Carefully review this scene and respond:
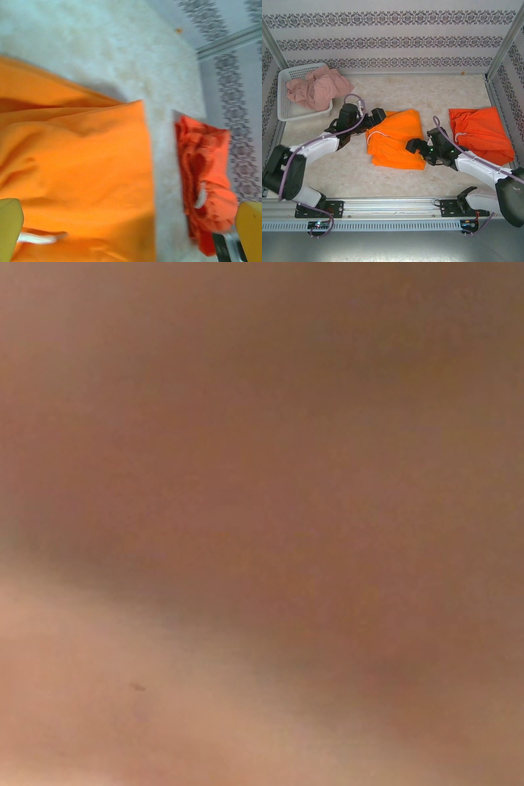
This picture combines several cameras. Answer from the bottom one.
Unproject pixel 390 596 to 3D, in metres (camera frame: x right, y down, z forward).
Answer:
(0.013, 0.008, 0.114)

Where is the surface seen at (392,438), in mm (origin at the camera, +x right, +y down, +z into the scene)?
(13, -9, 114)

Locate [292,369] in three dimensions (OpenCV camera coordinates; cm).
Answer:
(0.3, -1.7, 11.8)

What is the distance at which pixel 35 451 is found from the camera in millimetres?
125

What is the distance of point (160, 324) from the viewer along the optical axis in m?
0.123

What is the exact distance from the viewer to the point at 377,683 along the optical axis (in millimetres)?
114

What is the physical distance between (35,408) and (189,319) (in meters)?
0.022

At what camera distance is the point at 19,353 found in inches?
5.04

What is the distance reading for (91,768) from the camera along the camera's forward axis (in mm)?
126

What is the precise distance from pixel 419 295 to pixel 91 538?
4.5 cm

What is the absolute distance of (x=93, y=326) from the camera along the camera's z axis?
0.125 metres

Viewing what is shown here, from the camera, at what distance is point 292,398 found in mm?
117

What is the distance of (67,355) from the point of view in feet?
0.414

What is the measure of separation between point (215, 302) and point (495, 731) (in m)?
0.056

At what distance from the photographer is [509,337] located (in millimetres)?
111

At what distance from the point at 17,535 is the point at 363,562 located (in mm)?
41

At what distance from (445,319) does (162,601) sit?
43mm
